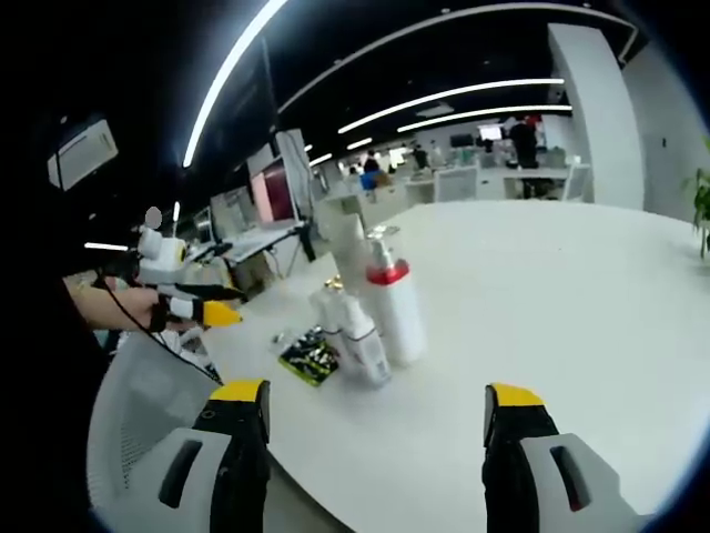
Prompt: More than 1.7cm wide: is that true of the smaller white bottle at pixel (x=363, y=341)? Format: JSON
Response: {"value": true}

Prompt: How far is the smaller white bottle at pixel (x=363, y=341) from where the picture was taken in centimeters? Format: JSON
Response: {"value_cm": 21.9}

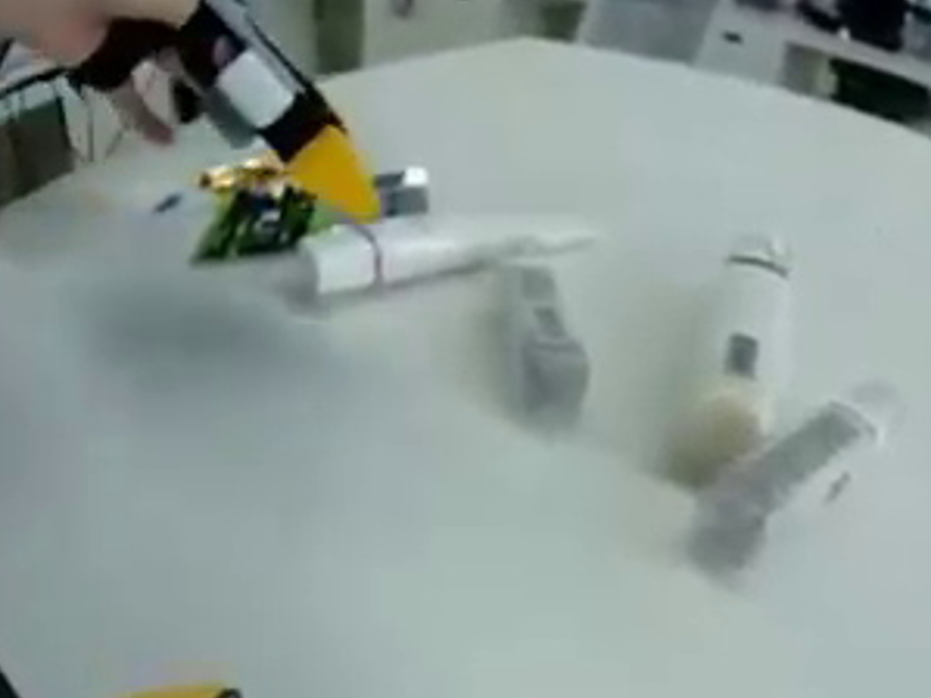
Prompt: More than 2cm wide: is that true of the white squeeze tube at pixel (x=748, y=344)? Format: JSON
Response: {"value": true}

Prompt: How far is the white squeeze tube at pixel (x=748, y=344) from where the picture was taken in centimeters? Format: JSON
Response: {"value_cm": 26.2}

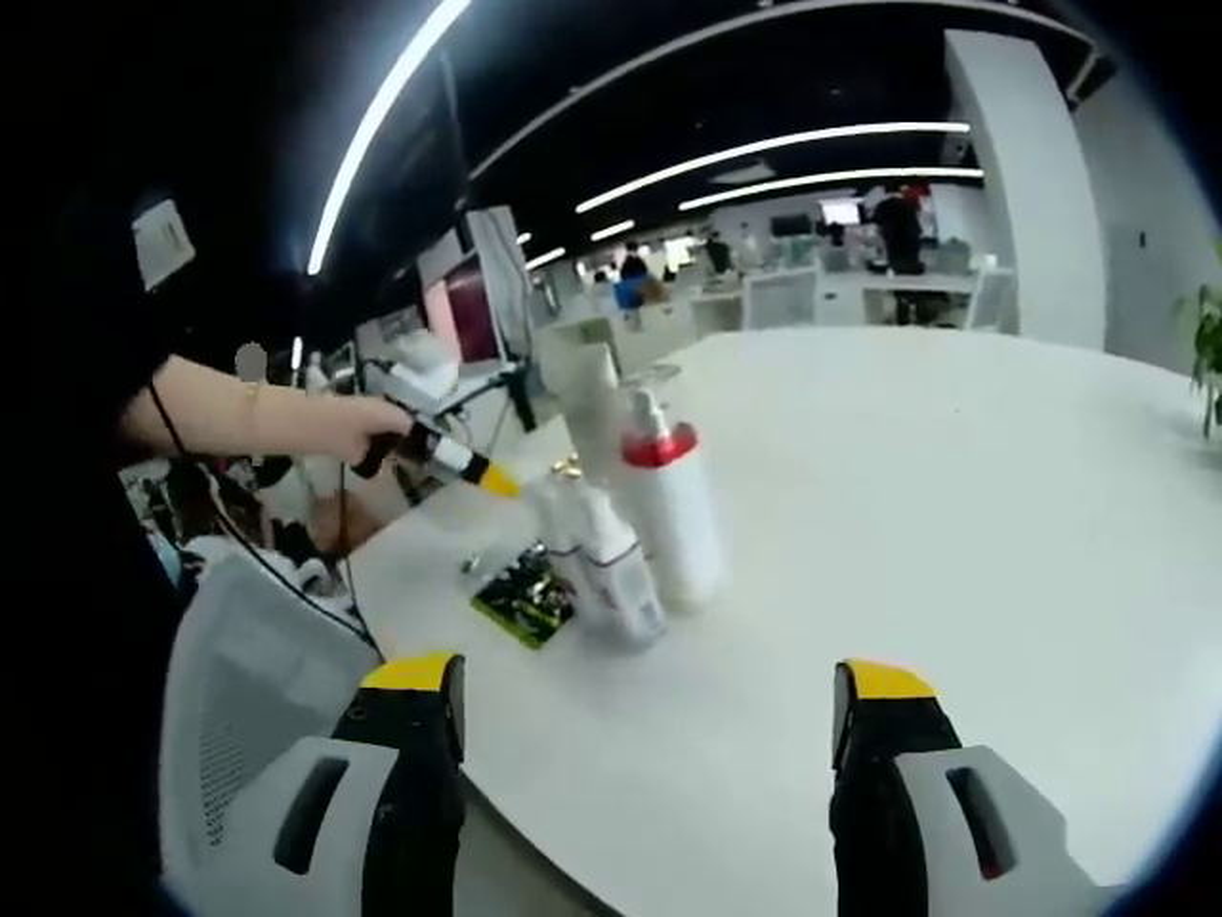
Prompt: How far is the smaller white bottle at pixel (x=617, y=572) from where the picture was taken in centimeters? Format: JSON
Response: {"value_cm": 21.8}

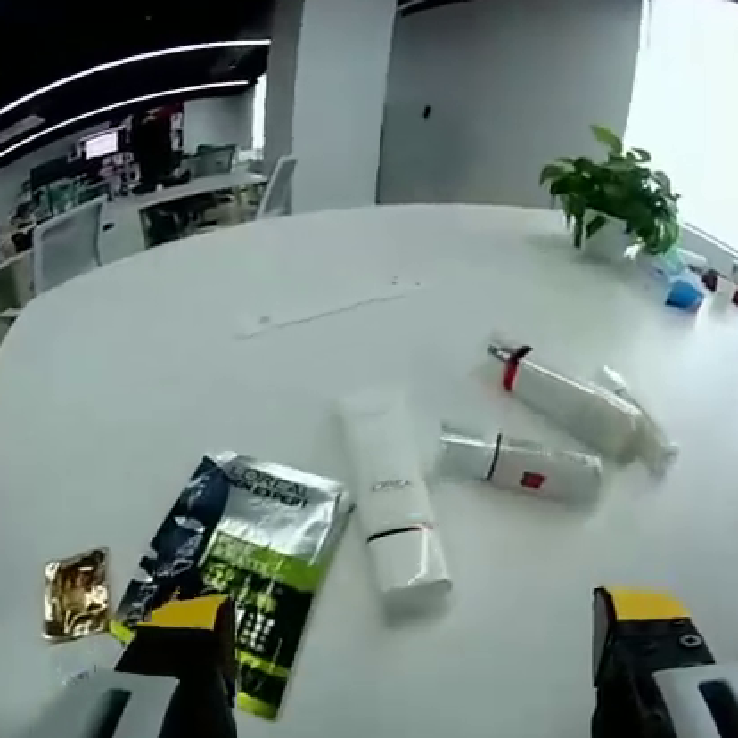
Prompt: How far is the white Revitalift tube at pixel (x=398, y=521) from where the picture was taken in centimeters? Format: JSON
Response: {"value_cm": 20.3}

